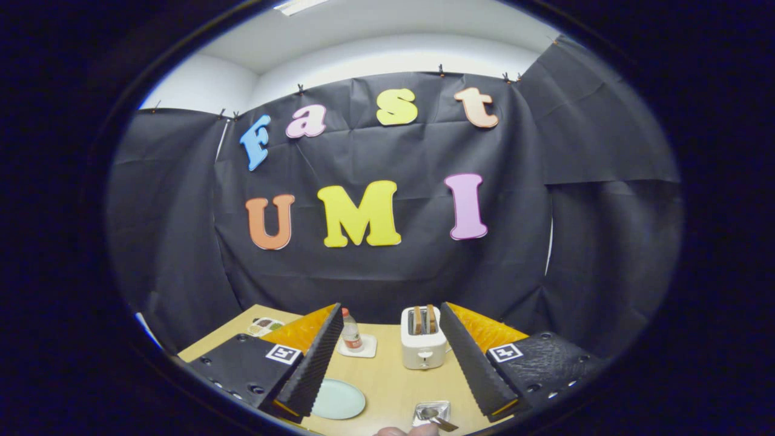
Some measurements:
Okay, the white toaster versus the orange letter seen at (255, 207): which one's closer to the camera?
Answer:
The white toaster.
